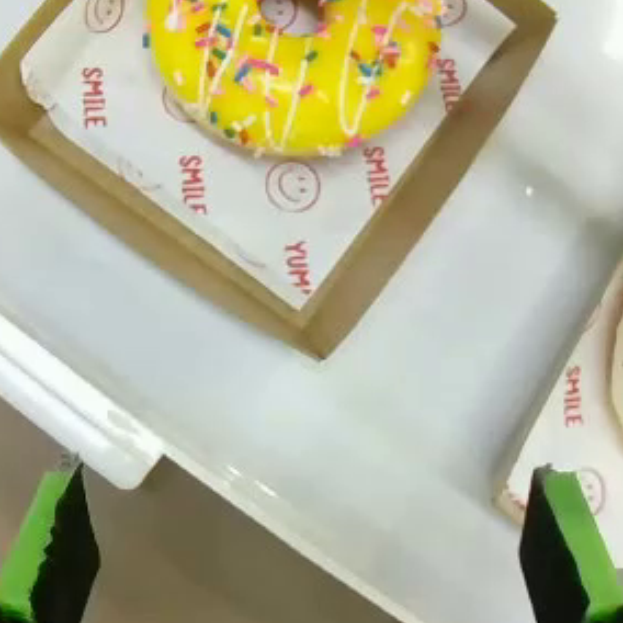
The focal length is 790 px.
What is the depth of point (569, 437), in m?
0.25
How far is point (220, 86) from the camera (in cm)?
22.7
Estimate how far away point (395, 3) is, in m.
0.23
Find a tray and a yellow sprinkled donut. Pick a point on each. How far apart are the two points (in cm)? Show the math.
Tray: pixel (360, 455), depth ≈ 24.5 cm
Yellow sprinkled donut: pixel (292, 95), depth ≈ 22.6 cm
Difference across the image ≈ 11.1 cm
Depth difference = 24.5 - 22.6 = 1.9 cm
Total distance = √(difference across the image² + depth difference²) = √(11.1² + 1.9²) = 11.3 cm
